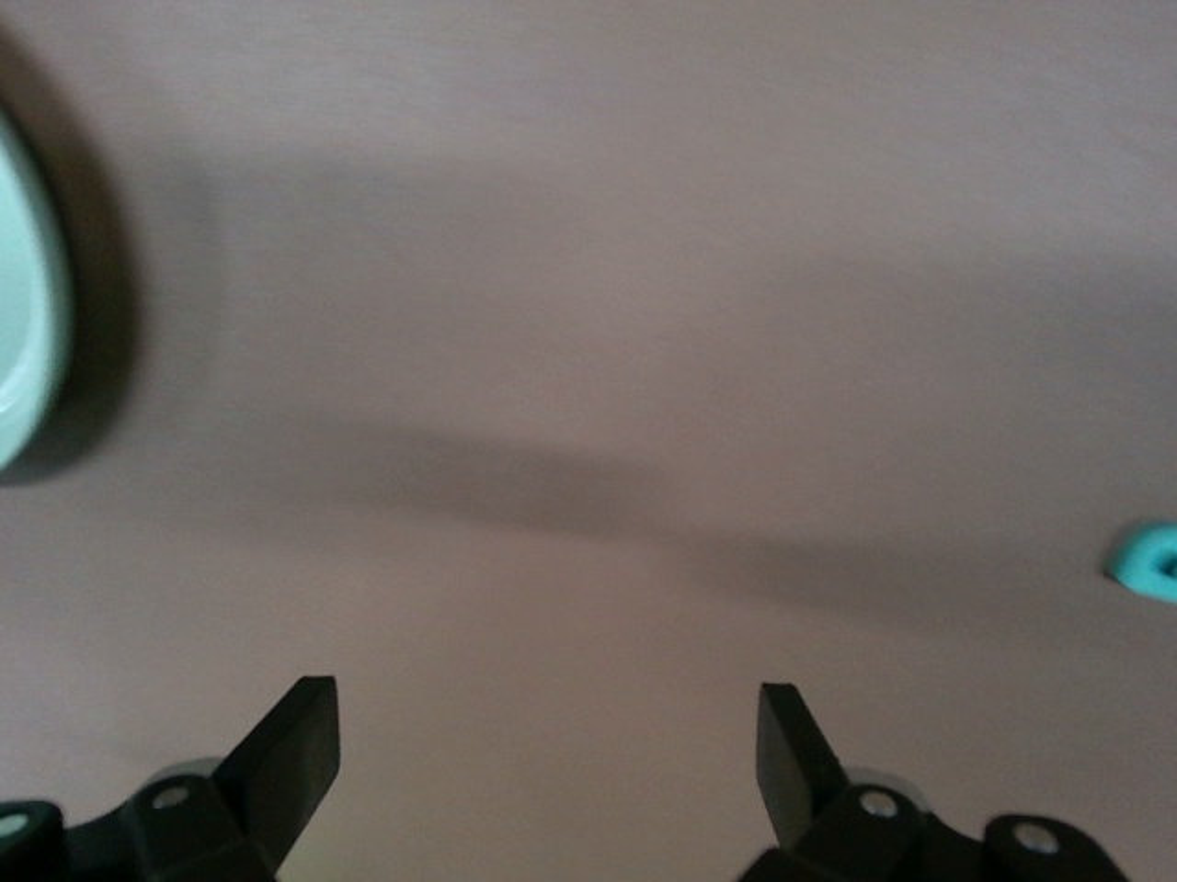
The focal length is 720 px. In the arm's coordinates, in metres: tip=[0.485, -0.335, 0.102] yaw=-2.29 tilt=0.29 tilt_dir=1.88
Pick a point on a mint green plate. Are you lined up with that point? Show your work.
Mint green plate: at (34, 265)
Where the gripper would land: (610, 519)
Error right in the image ≈ -0.186 m
Error up in the image ≈ 0.096 m
Image right, in the arm's axes = (cos(yaw), sin(yaw)) = (cos(-2.29), sin(-2.29)) = (-0.659, -0.752)
Image up, in the arm's axes = (-sin(yaw), cos(yaw)) = (0.752, -0.659)
Move = error right × image right + error up × image up = -0.186 × (-0.659, -0.752) + 0.096 × (0.752, -0.659) = (0.195, 0.077) m
Goal = tip + move = (0.485, -0.335) + (0.195, 0.077) = (0.680, -0.258) m
Distance to move = √(0.195² + 0.077²) = 0.210 m
Lined up (within 0.02 m)? 0.210 ≥ 0.02, so no
